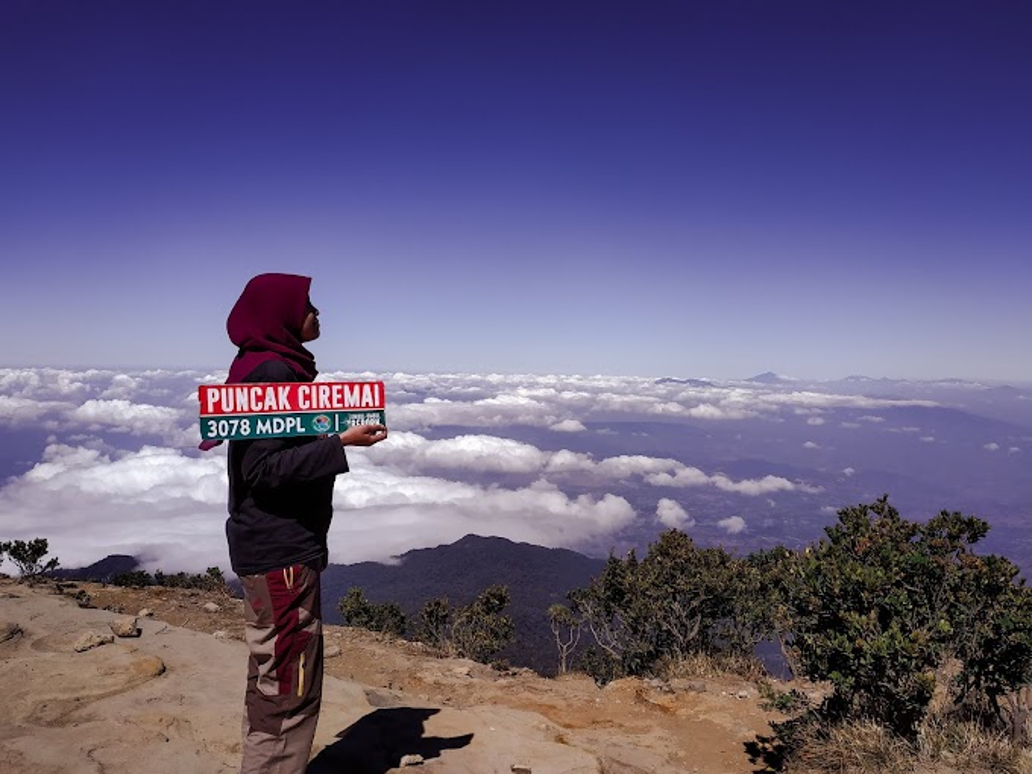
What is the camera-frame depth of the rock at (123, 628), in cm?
723.4
